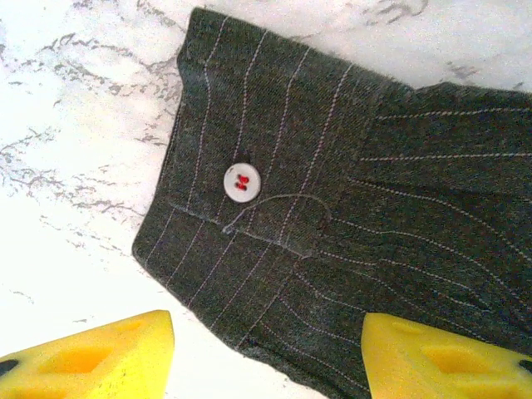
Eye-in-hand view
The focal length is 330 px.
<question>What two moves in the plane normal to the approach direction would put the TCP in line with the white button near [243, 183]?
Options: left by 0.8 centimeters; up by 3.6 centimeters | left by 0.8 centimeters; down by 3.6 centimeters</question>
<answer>left by 0.8 centimeters; up by 3.6 centimeters</answer>
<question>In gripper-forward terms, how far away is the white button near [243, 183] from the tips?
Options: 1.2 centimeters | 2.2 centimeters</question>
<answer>2.2 centimeters</answer>
